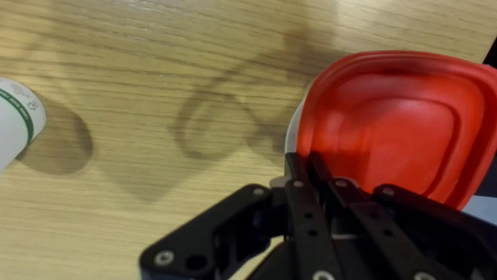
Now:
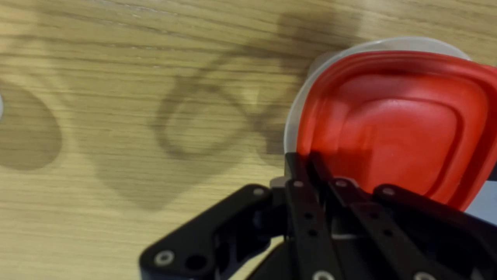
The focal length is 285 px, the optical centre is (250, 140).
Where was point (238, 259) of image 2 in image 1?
on the gripper
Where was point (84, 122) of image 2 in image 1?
[113, 134]
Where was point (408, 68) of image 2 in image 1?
moved
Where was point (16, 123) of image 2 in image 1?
[55, 134]
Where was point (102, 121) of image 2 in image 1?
[128, 134]
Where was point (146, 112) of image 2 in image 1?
[167, 128]
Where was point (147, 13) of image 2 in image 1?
[174, 48]
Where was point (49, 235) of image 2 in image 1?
[70, 233]
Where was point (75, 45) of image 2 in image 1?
[112, 71]
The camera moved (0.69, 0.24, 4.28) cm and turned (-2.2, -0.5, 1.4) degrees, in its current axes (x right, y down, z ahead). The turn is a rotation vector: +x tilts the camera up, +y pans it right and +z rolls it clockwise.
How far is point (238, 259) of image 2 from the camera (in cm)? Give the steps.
In image 1: it moves with the camera, so can't triangulate
Depth by eye ≈ 11.1 cm
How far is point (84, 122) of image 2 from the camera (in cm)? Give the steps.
In image 1: (113, 134)
Lens distortion: small
Without the rotation = (113, 134) rotated by (2.2, 0.5, -1.4) degrees = (116, 126)
Disparity in x = 116 - 84 = 32 px
Pixels from centre = 116 - 250 = -134 px
Depth = (focal length · move right - pixels from centre · move ahead) / disparity = (285 · 0.69 - (-134) · 4.28) / 32 = (196.65 - (-573.52)) / 32 = 770.17 / 32 = 24.1 cm
